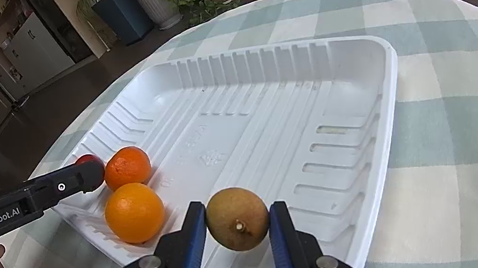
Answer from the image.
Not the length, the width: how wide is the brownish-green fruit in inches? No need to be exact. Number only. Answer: 1
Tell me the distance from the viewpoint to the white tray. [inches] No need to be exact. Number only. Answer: 8
